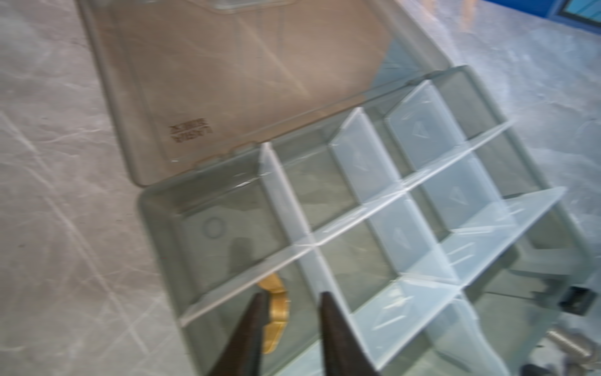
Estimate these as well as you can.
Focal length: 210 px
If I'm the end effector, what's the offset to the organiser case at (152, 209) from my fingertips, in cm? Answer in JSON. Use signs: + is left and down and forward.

{"left_cm": 7.7, "down_cm": -2.3, "forward_cm": 3.9}

